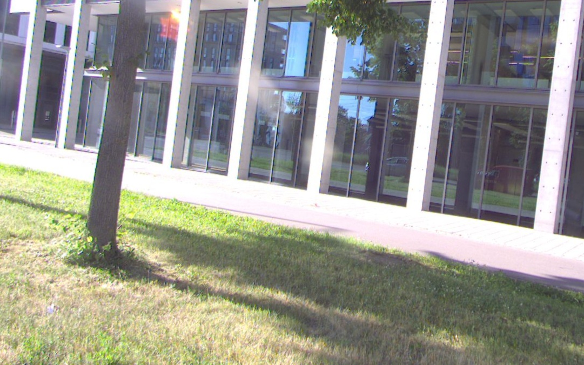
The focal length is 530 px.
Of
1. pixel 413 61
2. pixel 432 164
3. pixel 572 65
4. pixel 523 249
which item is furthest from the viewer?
pixel 413 61

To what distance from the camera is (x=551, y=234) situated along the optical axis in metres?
12.6

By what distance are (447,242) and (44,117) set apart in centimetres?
5112

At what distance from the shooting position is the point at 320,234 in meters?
9.73

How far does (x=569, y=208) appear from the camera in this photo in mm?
15548

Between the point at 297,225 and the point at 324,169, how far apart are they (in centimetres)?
683

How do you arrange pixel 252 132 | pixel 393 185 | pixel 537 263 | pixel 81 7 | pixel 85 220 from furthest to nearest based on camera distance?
pixel 393 185
pixel 81 7
pixel 252 132
pixel 537 263
pixel 85 220

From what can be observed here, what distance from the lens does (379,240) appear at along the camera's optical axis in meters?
9.89

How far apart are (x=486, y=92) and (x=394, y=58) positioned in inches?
144

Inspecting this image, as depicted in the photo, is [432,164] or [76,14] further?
[76,14]

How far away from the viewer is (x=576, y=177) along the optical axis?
50.5ft

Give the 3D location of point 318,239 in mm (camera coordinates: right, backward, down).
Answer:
(470, -9135, 928)

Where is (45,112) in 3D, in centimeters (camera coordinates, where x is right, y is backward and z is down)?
(-2253, -5392, -640)

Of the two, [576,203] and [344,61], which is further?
[344,61]

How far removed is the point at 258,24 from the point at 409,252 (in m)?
13.0

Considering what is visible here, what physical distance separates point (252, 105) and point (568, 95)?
441 inches

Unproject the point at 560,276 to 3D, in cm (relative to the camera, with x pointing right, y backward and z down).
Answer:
(427, -801, 146)

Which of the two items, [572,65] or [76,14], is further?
[76,14]

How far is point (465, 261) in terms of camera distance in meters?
8.50

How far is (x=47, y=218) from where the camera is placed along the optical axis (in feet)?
26.8

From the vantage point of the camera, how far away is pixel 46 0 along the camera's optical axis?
29358 mm

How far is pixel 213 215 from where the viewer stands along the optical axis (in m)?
11.2

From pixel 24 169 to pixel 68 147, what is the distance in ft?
40.5
